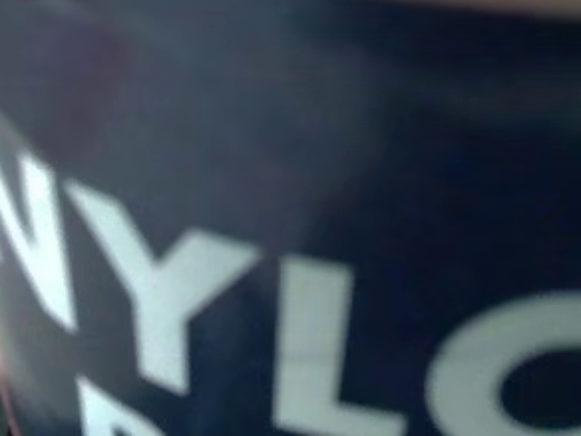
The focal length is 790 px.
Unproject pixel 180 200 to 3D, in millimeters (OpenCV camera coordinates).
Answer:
(-6, -1, 46)

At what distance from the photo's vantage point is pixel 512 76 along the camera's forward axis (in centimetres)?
3.9

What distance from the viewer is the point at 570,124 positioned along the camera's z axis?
1.55 inches

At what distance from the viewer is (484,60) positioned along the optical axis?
0.04 meters

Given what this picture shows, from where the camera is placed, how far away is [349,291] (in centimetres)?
4.6

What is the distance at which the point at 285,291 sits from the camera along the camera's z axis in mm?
47

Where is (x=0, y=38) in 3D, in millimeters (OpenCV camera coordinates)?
(-17, -11, 46)

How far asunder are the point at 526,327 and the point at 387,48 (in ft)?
0.06

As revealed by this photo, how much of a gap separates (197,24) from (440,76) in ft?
0.04

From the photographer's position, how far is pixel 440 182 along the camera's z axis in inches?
1.64

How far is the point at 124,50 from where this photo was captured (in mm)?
43

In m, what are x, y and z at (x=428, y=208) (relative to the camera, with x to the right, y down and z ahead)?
(0.007, -0.001, 0.042)

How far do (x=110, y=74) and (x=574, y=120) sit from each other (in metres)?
0.03

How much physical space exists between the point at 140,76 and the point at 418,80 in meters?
0.01

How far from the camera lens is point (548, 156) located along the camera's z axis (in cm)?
4.0

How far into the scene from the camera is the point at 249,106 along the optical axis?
4.2cm
